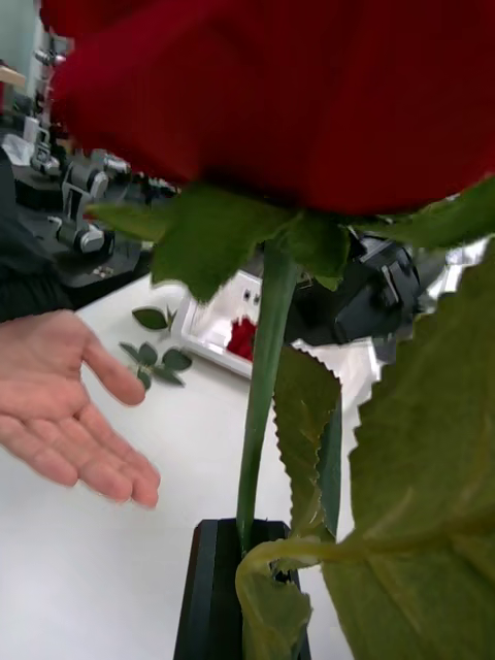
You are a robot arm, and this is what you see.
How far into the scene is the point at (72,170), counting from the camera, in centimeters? The depth is 233.5 cm.
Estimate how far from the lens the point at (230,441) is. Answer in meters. It's roughly 0.580 m from the lens.
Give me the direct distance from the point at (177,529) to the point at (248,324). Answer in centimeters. Estimated: 40.6 cm.
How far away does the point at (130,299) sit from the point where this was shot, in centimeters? Around 85.6 cm.
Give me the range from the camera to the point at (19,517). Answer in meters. The camera is 0.371 m from the point at (19,517).
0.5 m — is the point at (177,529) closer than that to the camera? Yes.
